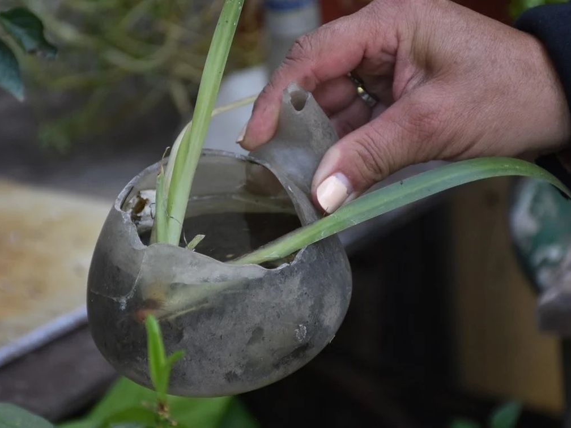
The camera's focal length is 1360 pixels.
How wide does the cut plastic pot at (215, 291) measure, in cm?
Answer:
9.3 centimeters.
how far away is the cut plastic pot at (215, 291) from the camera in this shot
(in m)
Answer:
0.486 meters.
